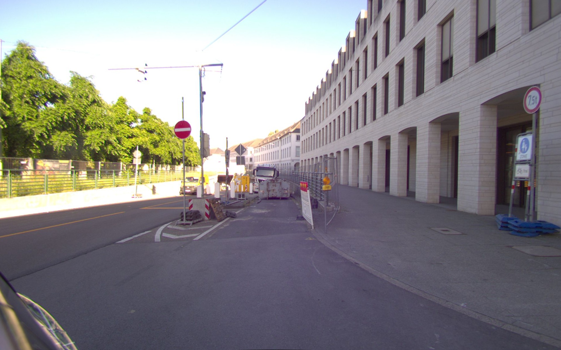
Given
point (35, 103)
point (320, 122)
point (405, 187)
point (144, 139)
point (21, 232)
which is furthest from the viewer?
point (320, 122)

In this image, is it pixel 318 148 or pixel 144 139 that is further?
pixel 318 148

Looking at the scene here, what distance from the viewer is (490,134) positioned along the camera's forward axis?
9684mm

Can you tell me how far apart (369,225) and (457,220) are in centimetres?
293

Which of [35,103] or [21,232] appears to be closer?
[21,232]

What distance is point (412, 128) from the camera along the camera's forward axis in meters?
15.5

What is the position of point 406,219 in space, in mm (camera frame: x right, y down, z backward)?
(4165, 1428, -9322)

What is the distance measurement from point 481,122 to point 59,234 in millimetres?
13399

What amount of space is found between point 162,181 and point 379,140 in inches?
956

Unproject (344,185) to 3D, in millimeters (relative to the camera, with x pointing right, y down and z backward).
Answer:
(7342, 1141, -31301)

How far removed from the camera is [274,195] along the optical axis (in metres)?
21.9

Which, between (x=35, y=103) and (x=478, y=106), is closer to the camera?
(x=478, y=106)

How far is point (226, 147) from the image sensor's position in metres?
15.0

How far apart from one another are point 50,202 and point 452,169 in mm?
21670

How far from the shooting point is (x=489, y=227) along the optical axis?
25.6 feet

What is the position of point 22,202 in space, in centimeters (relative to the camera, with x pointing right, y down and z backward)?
(-1156, 128, -1329)

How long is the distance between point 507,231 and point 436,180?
20.7 ft

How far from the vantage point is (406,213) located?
10.5 meters

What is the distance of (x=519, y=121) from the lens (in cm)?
1179

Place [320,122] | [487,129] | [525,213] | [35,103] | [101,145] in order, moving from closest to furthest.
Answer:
[487,129] → [525,213] → [35,103] → [101,145] → [320,122]

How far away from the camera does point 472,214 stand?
1010cm

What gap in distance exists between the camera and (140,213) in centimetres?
1387

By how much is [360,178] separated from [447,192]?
838 cm
